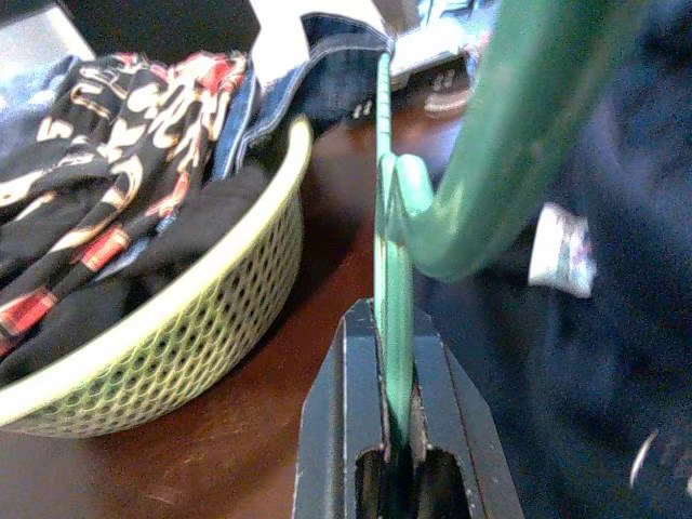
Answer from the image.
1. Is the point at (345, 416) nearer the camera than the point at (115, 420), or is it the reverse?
The point at (345, 416)
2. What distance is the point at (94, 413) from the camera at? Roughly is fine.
Approx. 19 centimetres
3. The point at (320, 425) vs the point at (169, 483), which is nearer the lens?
The point at (320, 425)
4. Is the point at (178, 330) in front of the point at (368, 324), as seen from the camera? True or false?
False
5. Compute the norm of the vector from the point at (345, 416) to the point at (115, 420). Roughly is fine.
Approx. 18 centimetres
